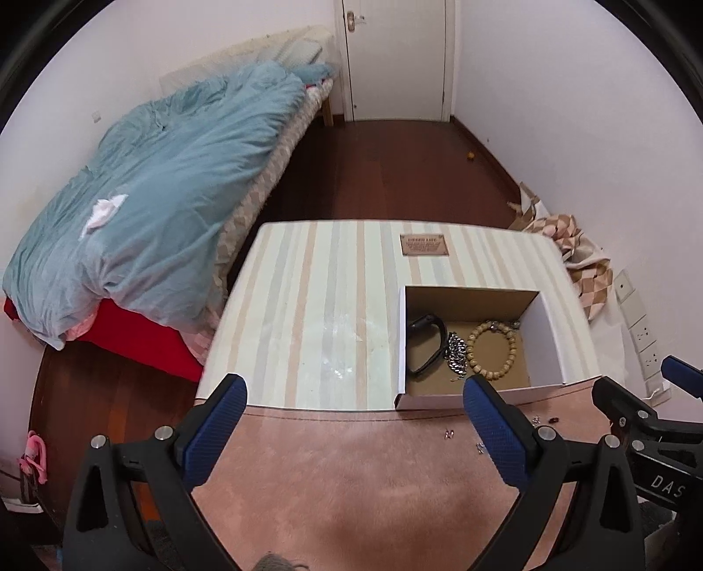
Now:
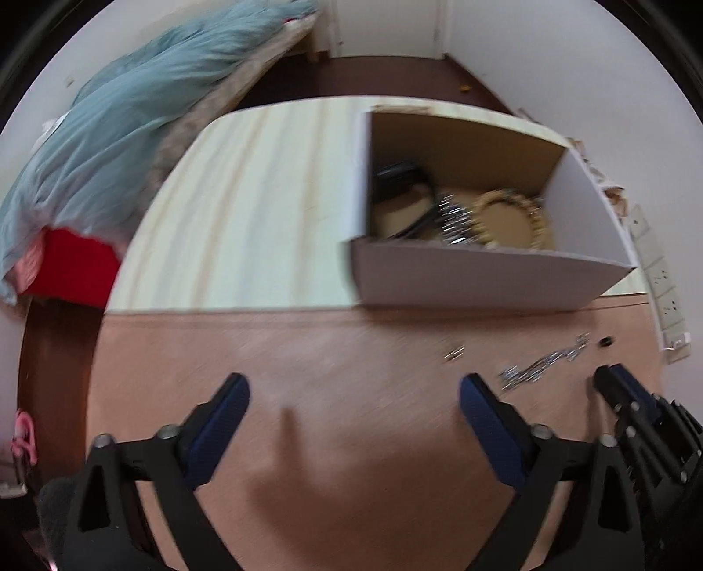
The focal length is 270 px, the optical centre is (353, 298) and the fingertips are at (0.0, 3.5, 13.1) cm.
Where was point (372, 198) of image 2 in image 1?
[406, 347]
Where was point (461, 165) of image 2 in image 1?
[464, 310]
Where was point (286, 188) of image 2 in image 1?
[343, 320]
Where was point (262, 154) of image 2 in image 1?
[320, 282]
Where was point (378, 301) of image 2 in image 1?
[406, 408]
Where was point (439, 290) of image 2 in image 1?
[444, 406]
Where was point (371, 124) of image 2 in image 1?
[407, 292]
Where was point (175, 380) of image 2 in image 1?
[273, 456]
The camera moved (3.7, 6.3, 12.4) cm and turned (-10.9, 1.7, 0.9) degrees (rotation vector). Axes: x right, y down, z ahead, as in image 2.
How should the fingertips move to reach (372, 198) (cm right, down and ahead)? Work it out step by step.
In image 1: (406, 347)
Lens distortion: small
Corrected for the turn = (406, 347) rotated by (10.9, -1.7, -0.9) degrees = (397, 294)
Disparity in y = 294 - 198 = 96 px
Pixels from centre = 294 - 298 = -4 px
Depth = (focal length × move down - pixels from centre × move ahead) / disparity = (270 × 6.3 - (-4) × 12.4) / 96 = (1701 - (-49.6)) / 96 = 1750.6 / 96 = 18.2 cm
Right of the camera ≈ 1.4 cm
Down from the camera ≈ -7.1 cm
From the fingertips = (right, down, depth) - fingertips = (1.4, -7.1, 18.2) - (0.0, 3.5, 13.1) = (1.4, -10.6, 5.1) cm
Is that point where the fingertips would close? no
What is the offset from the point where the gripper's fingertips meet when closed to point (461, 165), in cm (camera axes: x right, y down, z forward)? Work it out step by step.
In image 1: (464, 310)
Lens distortion: too large to triangulate
Estimated depth ≈ 18.9 cm
Right of the camera ≈ 8.8 cm
Down from the camera ≈ -10.9 cm
From the fingertips = (right, down, depth) - fingertips = (8.8, -10.9, 18.9) - (0.0, 3.5, 13.1) = (8.8, -14.4, 5.8) cm
Is that point where the fingertips would close? no
